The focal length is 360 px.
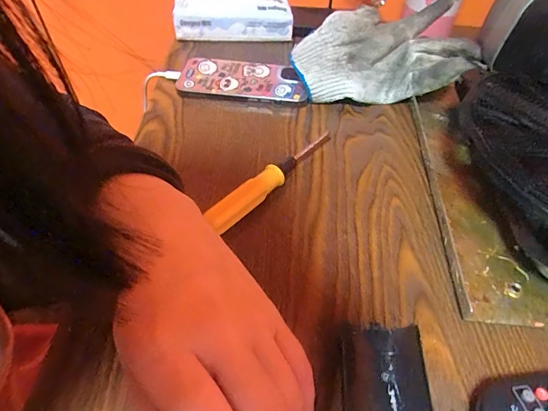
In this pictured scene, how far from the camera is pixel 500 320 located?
23.1cm

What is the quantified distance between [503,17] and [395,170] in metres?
0.23

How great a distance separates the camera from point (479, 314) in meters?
0.23

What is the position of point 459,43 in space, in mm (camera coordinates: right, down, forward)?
(184, -160, 355)

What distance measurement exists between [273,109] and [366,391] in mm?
289

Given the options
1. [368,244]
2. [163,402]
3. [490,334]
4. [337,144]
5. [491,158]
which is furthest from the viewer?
[337,144]

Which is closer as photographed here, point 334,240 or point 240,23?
point 334,240

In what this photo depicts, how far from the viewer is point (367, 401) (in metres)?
0.20

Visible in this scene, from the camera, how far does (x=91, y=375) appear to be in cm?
21.5

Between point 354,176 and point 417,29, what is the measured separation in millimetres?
171

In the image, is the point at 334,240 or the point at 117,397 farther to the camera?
the point at 334,240

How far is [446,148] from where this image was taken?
34.0 centimetres

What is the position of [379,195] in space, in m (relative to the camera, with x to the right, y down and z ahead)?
(0.092, -0.009, 0.309)

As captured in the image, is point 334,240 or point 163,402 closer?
point 163,402

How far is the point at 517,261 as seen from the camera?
24.9cm

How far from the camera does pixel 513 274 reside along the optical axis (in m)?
0.25

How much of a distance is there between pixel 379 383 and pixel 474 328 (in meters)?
0.08

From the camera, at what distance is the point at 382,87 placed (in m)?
0.38

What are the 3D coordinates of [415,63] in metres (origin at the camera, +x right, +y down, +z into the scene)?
(0.147, -0.146, 0.371)

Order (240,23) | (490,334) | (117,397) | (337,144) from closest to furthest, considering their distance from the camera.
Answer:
(117,397), (490,334), (337,144), (240,23)

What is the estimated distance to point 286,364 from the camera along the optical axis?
148mm

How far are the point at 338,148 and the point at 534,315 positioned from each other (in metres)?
0.21

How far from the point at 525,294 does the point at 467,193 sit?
9.4cm
